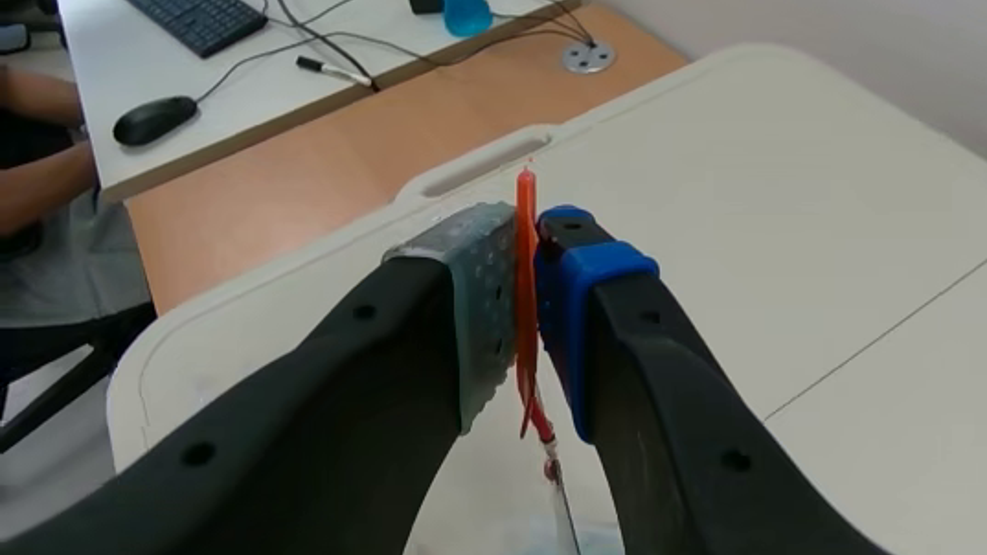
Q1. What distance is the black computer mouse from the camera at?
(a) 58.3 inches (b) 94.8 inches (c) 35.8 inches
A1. c

